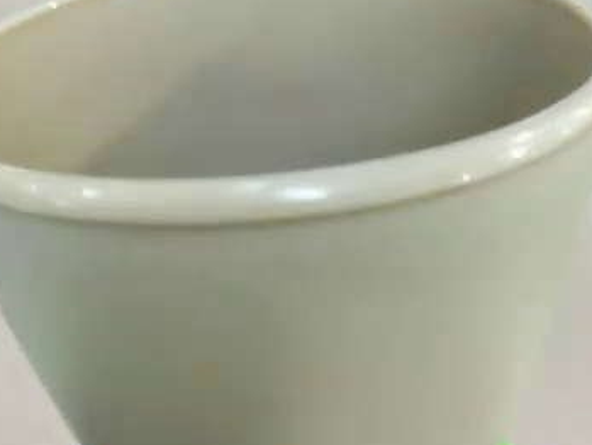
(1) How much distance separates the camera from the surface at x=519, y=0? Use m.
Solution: Its depth is about 0.087 m.
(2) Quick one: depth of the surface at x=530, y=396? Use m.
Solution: About 0.426 m from the camera.
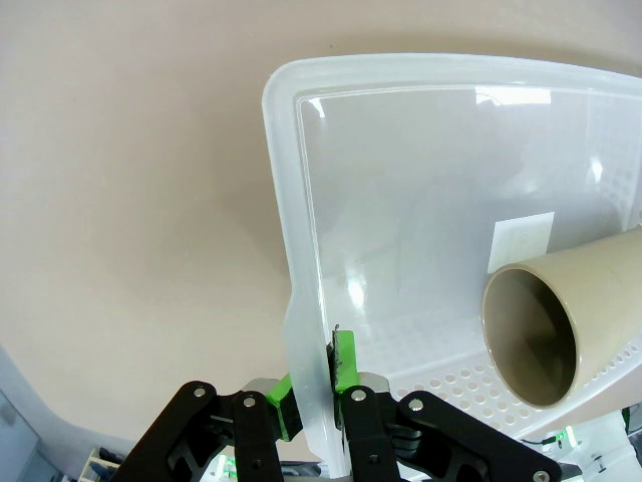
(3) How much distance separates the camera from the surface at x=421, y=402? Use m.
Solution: Its depth is about 0.095 m.
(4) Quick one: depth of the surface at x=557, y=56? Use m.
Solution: About 0.170 m from the camera.
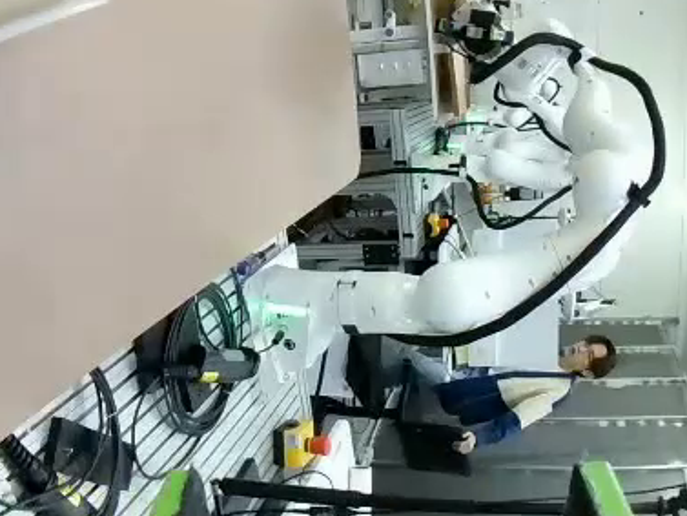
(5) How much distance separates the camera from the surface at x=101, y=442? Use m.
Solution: Its depth is about 0.646 m.
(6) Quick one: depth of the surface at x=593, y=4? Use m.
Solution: About 3.655 m from the camera.
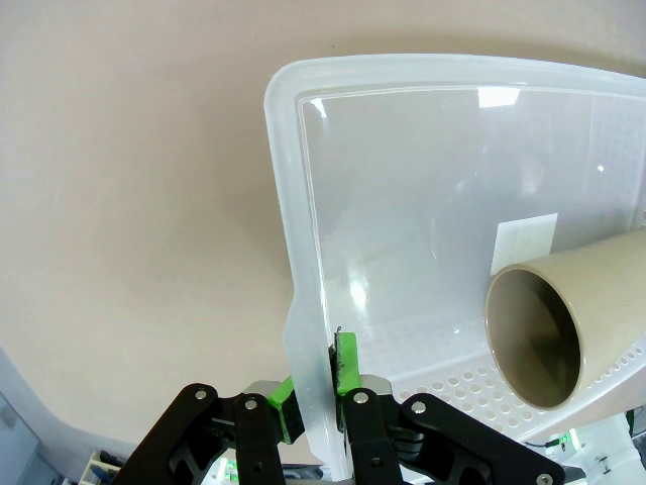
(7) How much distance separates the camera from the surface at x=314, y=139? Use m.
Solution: Its depth is about 0.168 m.
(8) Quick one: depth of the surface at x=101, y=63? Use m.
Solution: About 0.184 m from the camera.
